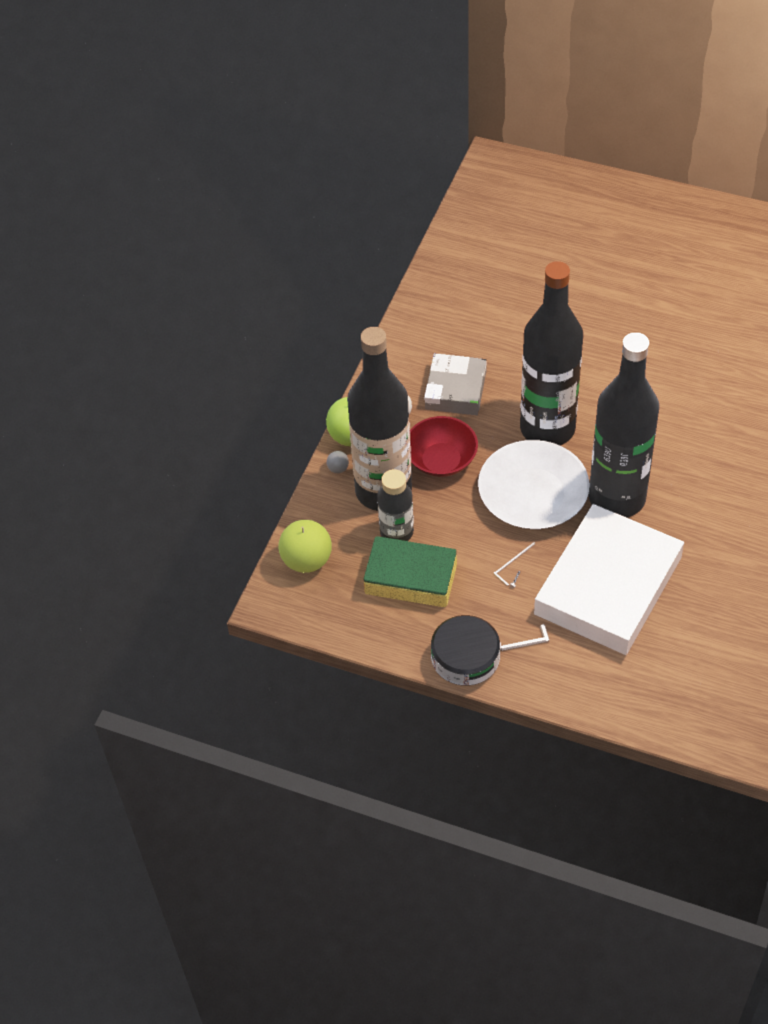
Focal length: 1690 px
Q: Please report the distance between the lens and the box at pixel <455, 384>. [m] Just the number.
A: 2.32
Q: how far between the box at pixel <455, 384> and the can at pixel <465, 650>
[m] Just the number.
A: 0.43
Q: Depth estimate for the can at pixel <465, 650>, please. [m] Just the number.
A: 2.06
Q: How far does the camera sit from the plate at pixel <533, 484>? [m] Just the number.
A: 2.24
Q: Does the surface at <557, 364> or the surface at <13, 988> sit farther from the camera?
A: surface at <13, 988>
Q: What is the distance between the camera and the bottle at pixel <625, 434>? [m] Just the number.
A: 2.07
Q: depth from camera for the surface at <688, 729>
[m] Just the number.
A: 2.02
